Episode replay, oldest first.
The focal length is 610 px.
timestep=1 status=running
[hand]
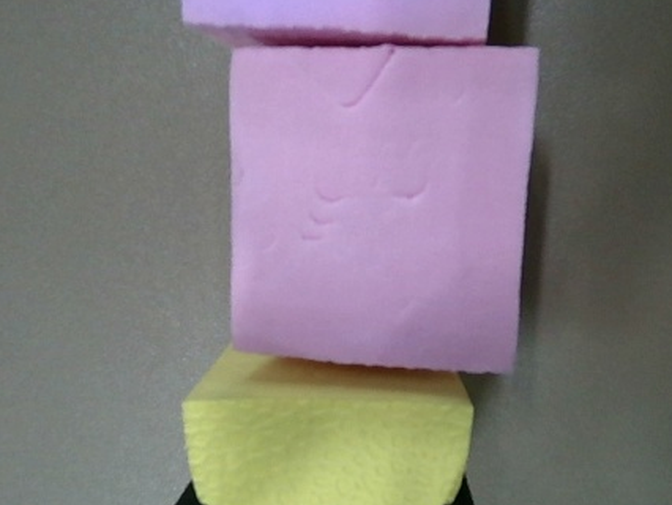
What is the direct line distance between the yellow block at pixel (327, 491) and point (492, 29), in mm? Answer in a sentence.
The Euclidean distance from the yellow block at pixel (327, 491) to point (492, 29) measures 126 mm.
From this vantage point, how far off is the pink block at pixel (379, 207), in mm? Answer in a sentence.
The distance between the lens and the pink block at pixel (379, 207) is 120 mm.
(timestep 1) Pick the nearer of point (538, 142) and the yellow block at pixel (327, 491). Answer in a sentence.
Of point (538, 142) and the yellow block at pixel (327, 491), the lower depth value goes to the yellow block at pixel (327, 491).
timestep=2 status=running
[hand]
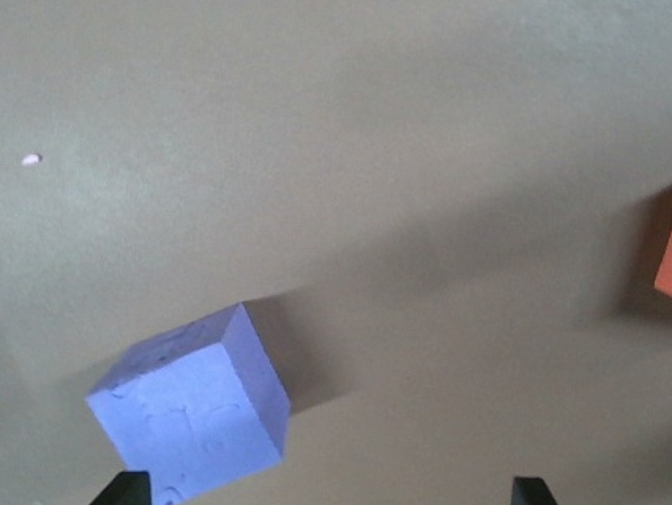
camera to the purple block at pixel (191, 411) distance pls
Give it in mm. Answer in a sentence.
The photo places the purple block at pixel (191, 411) at a depth of 254 mm.
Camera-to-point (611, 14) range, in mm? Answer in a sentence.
Seen from the camera, point (611, 14) lies at a depth of 279 mm.
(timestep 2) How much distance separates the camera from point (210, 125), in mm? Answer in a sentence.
The distance from the camera to point (210, 125) is 289 mm.
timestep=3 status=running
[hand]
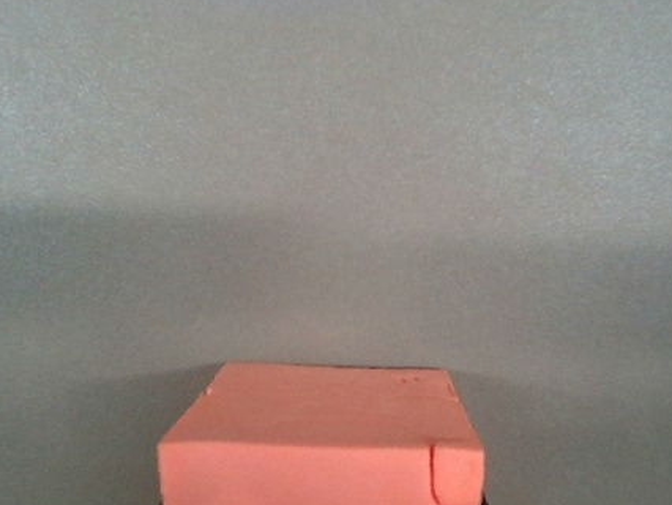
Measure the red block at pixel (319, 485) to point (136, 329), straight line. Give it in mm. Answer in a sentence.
As the crow flies, the red block at pixel (319, 485) to point (136, 329) is 82 mm.
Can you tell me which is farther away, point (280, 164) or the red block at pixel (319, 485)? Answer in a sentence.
When point (280, 164) and the red block at pixel (319, 485) are compared by camera distance, the farther is point (280, 164).
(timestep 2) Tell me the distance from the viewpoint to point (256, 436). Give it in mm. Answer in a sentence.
Looking through the camera, point (256, 436) is about 257 mm away.
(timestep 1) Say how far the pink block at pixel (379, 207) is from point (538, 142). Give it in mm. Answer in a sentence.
The segment joining the pink block at pixel (379, 207) and point (538, 142) has a length of 73 mm.
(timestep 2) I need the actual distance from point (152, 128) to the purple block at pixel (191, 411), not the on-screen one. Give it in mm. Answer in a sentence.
In the real scene, point (152, 128) and the purple block at pixel (191, 411) are separated by 130 mm, point to point.
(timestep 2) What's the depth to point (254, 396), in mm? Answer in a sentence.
The distance from the camera to point (254, 396) is 261 mm.
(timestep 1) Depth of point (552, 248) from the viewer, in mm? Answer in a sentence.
Point (552, 248) has a depth from the camera of 174 mm.
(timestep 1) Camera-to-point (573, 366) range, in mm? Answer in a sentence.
Seen from the camera, point (573, 366) lies at a depth of 179 mm.
